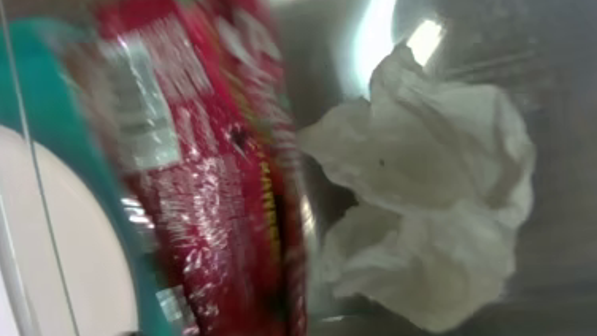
Prompt: From the camera's point of view, is the spot at pixel (385,198) or the spot at pixel (392,335) farther away? Reply in plain English.
Response: The spot at pixel (392,335), by depth.

Prompt: distance camera the spot at pixel (326,133)
[inches] Reply in plain English.
Response: Its depth is about 8 inches.

Prompt: If I'm looking through this camera, how far away is the spot at pixel (15,198) in inches? Reply in plain English.
Response: 10 inches.

Prompt: the spot at pixel (480,184) vs the spot at pixel (550,197), which is further away
Reply in plain English.
Response: Farther: the spot at pixel (550,197)

Prompt: distance from the spot at pixel (550,197) to the spot at pixel (326,133) in inches? Reply in plain English.
Response: 4 inches or so.

Prompt: Is the spot at pixel (434,175) nearer than 20 inches to the camera or not?
Response: yes

